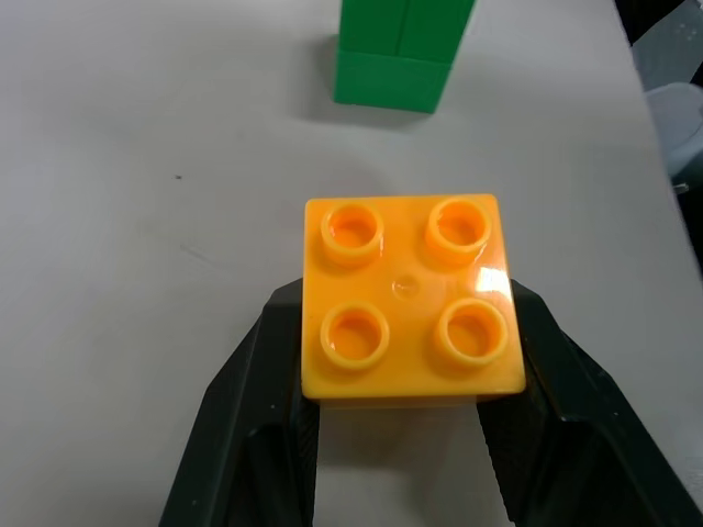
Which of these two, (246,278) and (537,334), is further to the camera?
(246,278)

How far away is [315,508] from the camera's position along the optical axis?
0.079m

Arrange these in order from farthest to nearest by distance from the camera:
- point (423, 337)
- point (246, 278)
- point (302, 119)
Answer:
point (302, 119) > point (246, 278) > point (423, 337)

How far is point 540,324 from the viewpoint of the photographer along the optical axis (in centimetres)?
7.5

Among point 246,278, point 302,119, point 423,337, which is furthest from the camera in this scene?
point 302,119

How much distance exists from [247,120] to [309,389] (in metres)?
0.088

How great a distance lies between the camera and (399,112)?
0.132 m

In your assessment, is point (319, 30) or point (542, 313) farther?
point (319, 30)

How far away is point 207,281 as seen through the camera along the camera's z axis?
10.2 centimetres

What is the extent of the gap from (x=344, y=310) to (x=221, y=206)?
6.0 centimetres

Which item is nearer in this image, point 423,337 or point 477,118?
point 423,337

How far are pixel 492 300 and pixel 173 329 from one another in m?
0.068

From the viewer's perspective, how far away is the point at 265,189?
4.57 inches

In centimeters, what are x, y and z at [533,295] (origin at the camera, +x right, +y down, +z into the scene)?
(3.4, 0.7, 8.2)

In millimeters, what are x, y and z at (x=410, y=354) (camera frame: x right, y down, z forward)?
(9, 14, 67)

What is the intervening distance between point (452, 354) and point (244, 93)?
103mm

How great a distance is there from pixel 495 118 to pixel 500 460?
9.9 cm

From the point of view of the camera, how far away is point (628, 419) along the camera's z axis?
0.194ft

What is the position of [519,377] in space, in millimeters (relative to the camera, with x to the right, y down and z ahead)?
(26, 18, 66)

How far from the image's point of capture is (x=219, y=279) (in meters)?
0.102

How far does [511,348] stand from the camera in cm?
6.8

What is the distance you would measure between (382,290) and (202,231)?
0.058 m

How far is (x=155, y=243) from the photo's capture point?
0.349 feet
